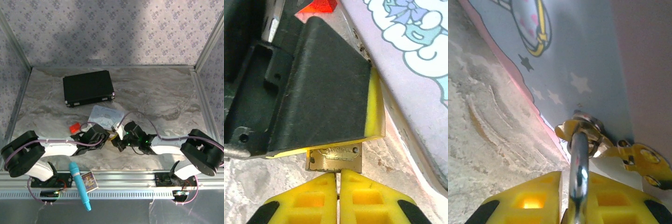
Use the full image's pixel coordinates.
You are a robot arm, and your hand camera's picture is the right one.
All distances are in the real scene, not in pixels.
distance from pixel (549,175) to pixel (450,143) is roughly 4.3 centimetres
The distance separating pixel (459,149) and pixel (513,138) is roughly 2.5 centimetres.
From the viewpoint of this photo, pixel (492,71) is 7.7 centimetres away.
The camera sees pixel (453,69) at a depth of 6.7 centimetres.
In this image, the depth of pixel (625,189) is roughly 6.9 centimetres.
